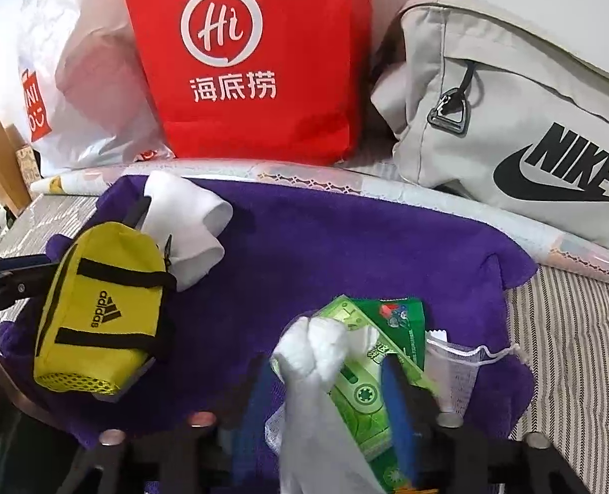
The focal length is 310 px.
(1) Figure out whether point (165, 413) or point (340, 263) is nearer the camera.
Solution: Point (165, 413).
(2) What's the range from the camera to point (201, 225)?
Solution: 8.3 inches.
(3) For this image, determine the depth of point (277, 40).
Solution: 8.6 inches.
(4) Point (314, 362) vs point (563, 132), which is nearer the lens?
Solution: Point (314, 362).
(5) What's the depth of point (373, 93) in this frame?
Solution: 10.1 inches.
(6) In the actual world, point (277, 40) is how far from point (201, 225)?
Solution: 6.6 inches.
